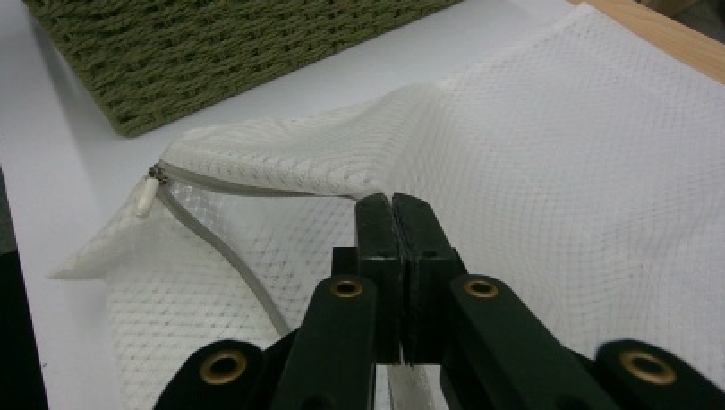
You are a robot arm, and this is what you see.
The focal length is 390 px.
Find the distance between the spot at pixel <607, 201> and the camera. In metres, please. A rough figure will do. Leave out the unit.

0.25

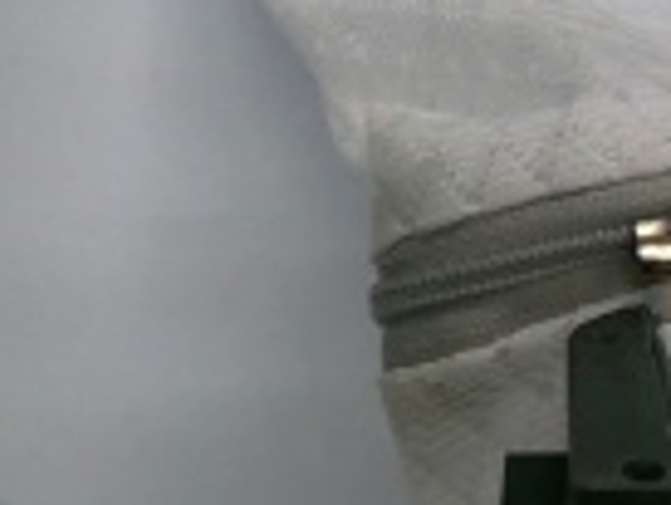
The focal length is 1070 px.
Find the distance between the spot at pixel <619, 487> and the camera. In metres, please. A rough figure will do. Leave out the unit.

0.07

